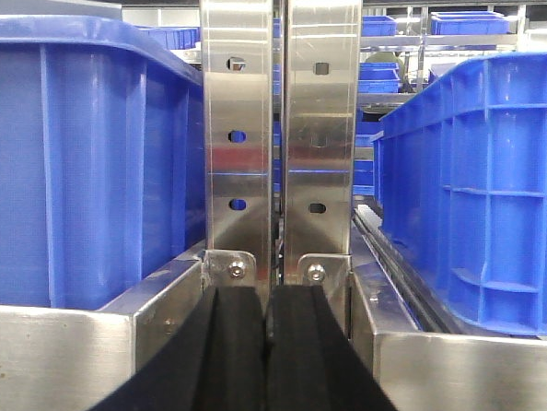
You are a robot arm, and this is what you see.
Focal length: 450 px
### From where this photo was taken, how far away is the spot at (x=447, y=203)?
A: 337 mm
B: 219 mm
A

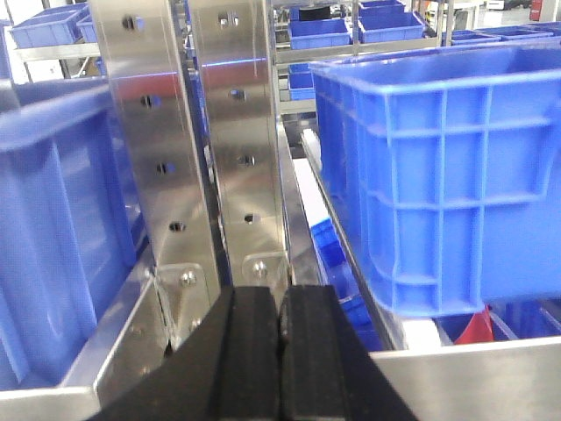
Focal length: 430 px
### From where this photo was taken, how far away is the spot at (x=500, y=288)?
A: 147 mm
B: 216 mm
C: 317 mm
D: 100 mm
C

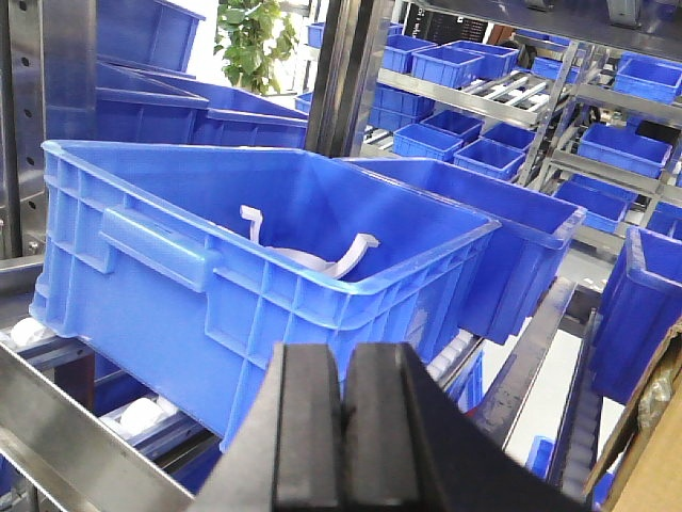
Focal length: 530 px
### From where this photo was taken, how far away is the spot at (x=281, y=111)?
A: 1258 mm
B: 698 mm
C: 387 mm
A

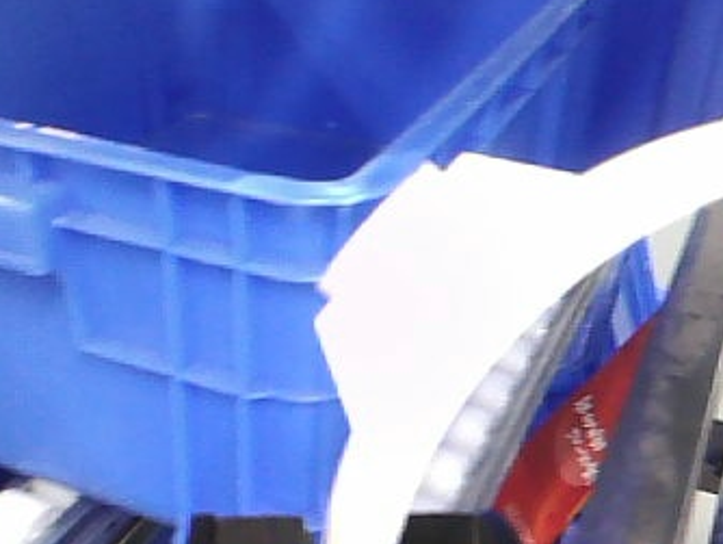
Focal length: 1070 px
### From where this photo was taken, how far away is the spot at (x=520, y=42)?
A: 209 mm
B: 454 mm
B

